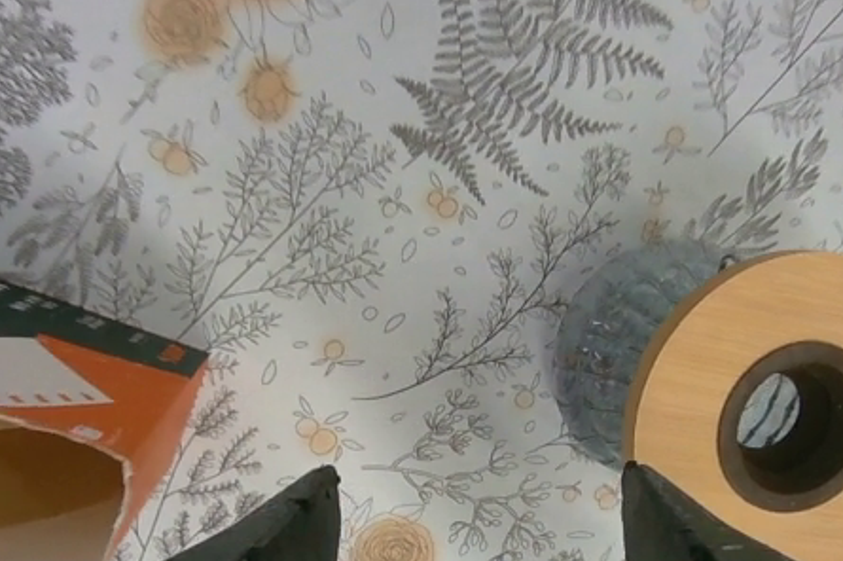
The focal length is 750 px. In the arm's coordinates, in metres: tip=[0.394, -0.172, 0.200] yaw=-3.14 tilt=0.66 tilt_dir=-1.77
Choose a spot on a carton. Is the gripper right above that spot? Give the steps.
Carton: at (29, 414)
Going straight down, the gripper lands at: (416, 338)
Error right in the picture ≈ -0.111 m
Error up in the picture ≈ 0.001 m
Picture right, in the arm's axes = (cos(yaw), sin(yaw)) = (cos(-3.14), sin(-3.14)) = (-1.000, -0.002)
Picture up, in the arm's axes = (-sin(yaw), cos(yaw)) = (0.002, -1.000)
Move = error right × picture right + error up × picture up = -0.111 × (-1.000, -0.002) + 0.001 × (0.002, -1.000) = (0.111, -0.001) m
Target = tip + move = (0.394, -0.172) + (0.111, -0.001) = (0.505, -0.173) m
Distance to move = √(0.111² + (-0.001)²) = 0.111 m
Lined up (within 0.02 m)? 0.111 ≥ 0.02, so no
